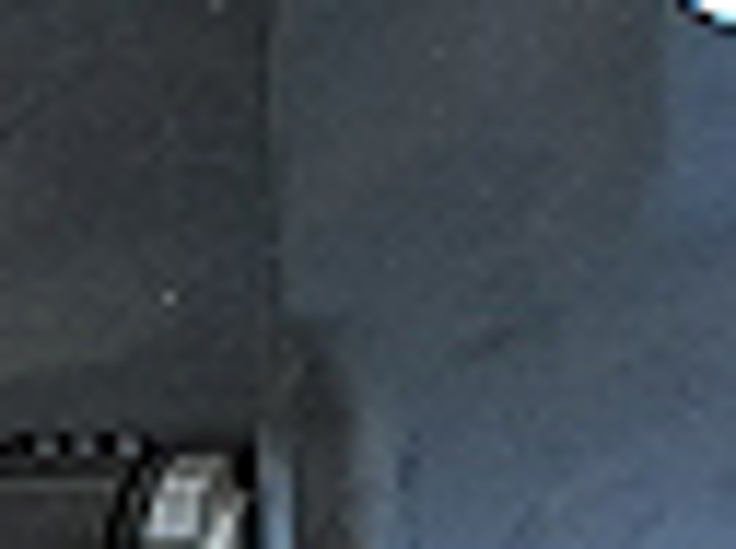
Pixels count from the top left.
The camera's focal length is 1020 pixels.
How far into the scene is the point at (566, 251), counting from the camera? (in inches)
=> 16.2in
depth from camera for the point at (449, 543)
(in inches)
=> 15.1in
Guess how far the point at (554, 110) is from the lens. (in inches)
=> 16.8in
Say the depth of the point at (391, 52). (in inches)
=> 17.4in
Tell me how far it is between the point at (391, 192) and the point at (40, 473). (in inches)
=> 7.1in
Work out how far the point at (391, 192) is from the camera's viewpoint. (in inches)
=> 16.8in
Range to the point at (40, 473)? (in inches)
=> 13.4in
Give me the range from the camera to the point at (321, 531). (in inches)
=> 15.3in
